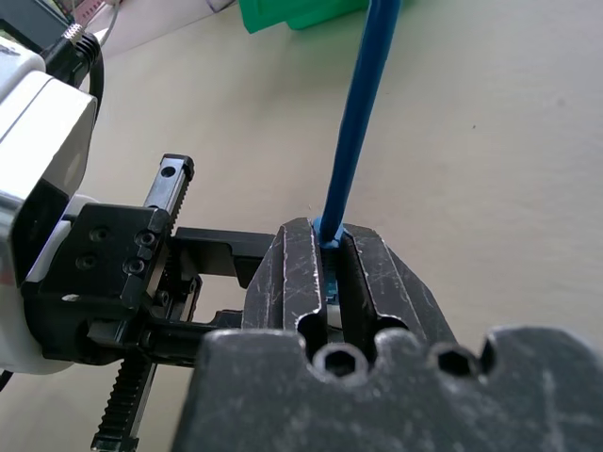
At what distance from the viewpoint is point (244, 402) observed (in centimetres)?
4.7

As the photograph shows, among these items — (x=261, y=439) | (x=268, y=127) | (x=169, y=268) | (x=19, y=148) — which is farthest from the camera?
(x=268, y=127)

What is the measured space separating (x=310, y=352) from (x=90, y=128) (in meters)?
0.081

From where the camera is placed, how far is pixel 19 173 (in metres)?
0.078

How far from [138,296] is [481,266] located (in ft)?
0.361

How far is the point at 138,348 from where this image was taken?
0.107 metres

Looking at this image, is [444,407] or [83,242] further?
[83,242]

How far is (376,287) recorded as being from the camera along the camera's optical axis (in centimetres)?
7.0

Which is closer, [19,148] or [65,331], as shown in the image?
[19,148]

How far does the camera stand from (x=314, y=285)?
0.227 feet

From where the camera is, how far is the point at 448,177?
14.8 cm

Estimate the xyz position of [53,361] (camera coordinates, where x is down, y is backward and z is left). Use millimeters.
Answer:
(42, -114, 75)

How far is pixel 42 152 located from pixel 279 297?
0.062 meters

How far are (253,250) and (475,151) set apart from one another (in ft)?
0.313

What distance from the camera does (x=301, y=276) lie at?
0.235 feet

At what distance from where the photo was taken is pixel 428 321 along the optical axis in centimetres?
6.5

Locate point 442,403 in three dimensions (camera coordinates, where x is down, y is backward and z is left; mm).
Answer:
(22, -46, -18)

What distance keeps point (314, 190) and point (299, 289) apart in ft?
0.383

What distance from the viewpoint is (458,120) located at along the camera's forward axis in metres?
0.157

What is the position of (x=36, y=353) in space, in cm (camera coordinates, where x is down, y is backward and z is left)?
(3.8, -10.8, 7.6)

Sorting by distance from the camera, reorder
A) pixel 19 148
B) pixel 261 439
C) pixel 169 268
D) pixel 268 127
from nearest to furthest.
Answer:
pixel 261 439
pixel 19 148
pixel 169 268
pixel 268 127

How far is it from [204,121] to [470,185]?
193 millimetres

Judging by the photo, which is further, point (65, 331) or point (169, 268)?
point (169, 268)
